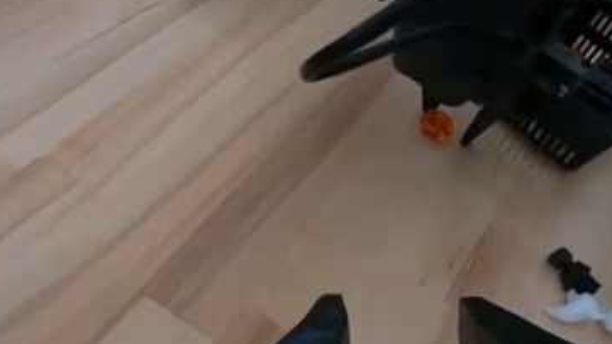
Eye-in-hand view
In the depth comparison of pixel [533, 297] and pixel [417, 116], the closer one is pixel [533, 297].
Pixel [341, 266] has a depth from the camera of 305 mm.
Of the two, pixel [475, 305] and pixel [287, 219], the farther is pixel [287, 219].
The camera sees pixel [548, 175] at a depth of 384 mm.
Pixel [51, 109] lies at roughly 337 mm from the camera.
